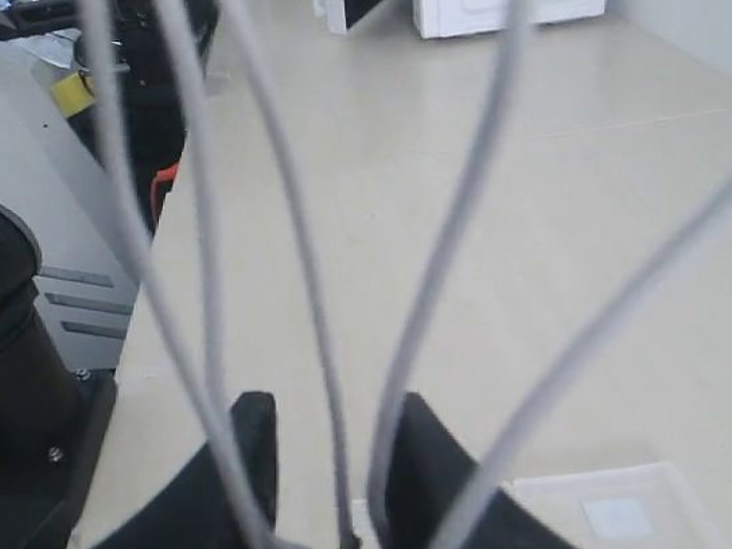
Please work out how wide the small white label at column 614, row 517 is. Tell me briefly.
Around 2.2 centimetres across.
From where this photo was taken, how far away is the small white label at column 614, row 517? Tell me briefly.
I'd estimate 37.6 centimetres.
